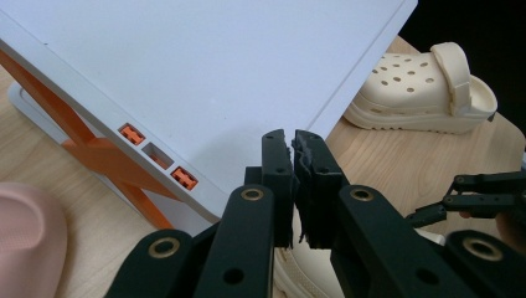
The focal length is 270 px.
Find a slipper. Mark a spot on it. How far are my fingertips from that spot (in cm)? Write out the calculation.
Where the fingertips would meet: at (287, 153), depth ≈ 11.2 cm
Slipper: at (421, 94), depth ≈ 33.5 cm
Ahead = object depth − fingertip depth = 33.5 − 11.2 = 22.3 cm
Right of the fingertips ≈ 18.8 cm
Down from the fingertips ≈ -7.0 cm
Straight-line distance = √(ahead² + right² + down²) = √(22.3² + 18.8² + (-7.0)²) = 30.0 cm
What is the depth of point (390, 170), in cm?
35.3
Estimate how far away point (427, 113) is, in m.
0.37
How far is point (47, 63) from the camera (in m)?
0.11
